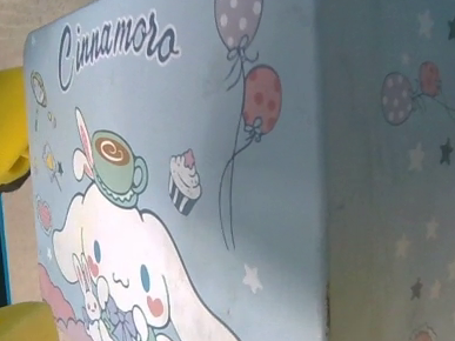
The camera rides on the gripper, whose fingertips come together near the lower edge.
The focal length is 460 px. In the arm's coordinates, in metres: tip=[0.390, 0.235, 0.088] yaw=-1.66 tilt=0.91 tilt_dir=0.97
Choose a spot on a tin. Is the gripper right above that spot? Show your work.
Tin: pixel (265, 196)
Going straight down, the gripper lands at: (262, 325)
Gap right in the image ≈ 0.002 m
Gap up in the image ≈ 0.027 m
Image right, in the arm's axes = (cos(yaw), sin(yaw)) = (cos(-1.66), sin(-1.66)) = (-0.089, -0.996)
Image up, in the arm's axes = (-sin(yaw), cos(yaw)) = (0.996, -0.089)
Move = gap right * image right + gap up * image up = 0.002 * (-0.089, -0.996) + 0.027 * (0.996, -0.089) = (0.027, -0.004) m
New position = tip + move = (0.390, 0.235) + (0.027, -0.004) = (0.417, 0.231) m
Distance to move = sqrt(0.027^2 + (-0.004)^2) = 0.027 m
Lined up (within 0.02 m)? 0.027 >= 0.02, so no
